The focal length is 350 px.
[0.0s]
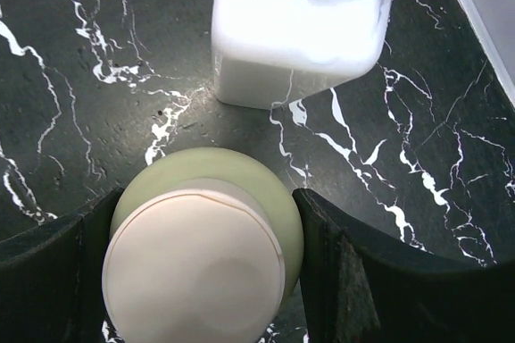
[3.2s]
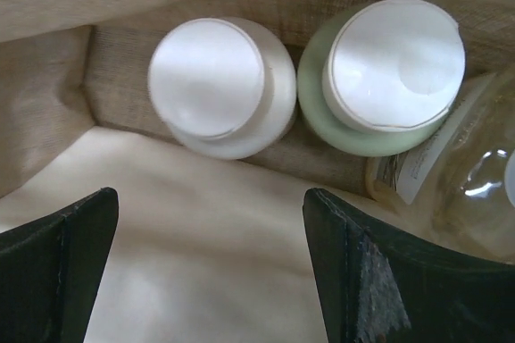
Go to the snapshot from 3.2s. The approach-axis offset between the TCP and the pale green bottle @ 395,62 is 2 cm.
